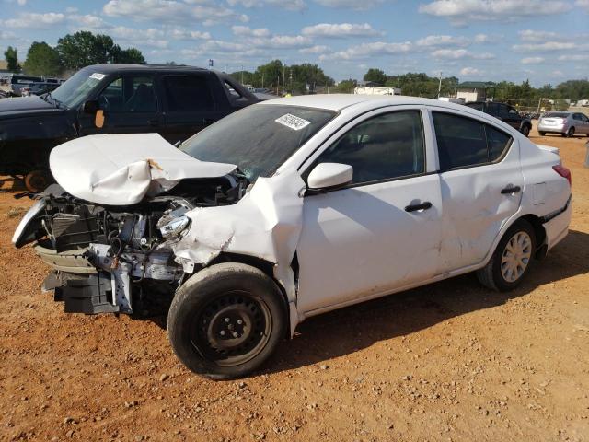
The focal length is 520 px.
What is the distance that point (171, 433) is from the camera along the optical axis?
9.30 ft

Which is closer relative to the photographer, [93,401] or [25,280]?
[93,401]

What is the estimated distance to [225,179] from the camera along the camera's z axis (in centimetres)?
346

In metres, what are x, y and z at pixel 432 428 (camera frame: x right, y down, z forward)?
(0.80, 1.20, 2.99)

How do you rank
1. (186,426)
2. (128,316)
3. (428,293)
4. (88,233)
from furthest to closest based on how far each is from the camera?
(428,293), (128,316), (88,233), (186,426)

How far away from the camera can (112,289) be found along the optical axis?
3.21m

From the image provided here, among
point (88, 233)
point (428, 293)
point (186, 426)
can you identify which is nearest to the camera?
point (186, 426)

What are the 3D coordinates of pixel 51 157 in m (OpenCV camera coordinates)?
(-1.77, -0.46, 3.78)

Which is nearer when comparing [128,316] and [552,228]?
[128,316]

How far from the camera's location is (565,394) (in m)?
3.38

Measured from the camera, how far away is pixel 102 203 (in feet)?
10.6

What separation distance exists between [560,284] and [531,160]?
133 centimetres

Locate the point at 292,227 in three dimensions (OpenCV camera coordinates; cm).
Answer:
(-1, 4, 323)

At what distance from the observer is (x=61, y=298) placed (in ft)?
11.1

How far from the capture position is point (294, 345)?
12.3 feet

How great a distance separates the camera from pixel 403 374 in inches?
137

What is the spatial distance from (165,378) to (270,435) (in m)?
0.85

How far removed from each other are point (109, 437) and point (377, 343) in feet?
6.46

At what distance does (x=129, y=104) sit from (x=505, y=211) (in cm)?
585

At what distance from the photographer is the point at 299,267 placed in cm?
335

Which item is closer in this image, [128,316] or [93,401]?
[93,401]

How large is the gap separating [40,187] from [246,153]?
212 inches

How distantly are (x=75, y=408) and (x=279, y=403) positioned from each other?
1177 millimetres
